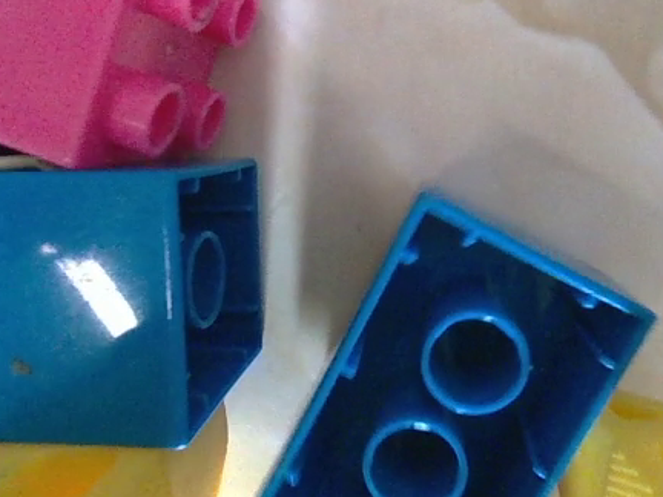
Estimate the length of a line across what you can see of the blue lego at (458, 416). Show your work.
Actual size ≈ 3.1 cm
Edges: (337, 352), (562, 471)
Apparent size = √((562 - 337)² + (471 - 352)²) = 255 px
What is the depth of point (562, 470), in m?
0.072
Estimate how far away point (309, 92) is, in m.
0.095
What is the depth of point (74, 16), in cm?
6.4
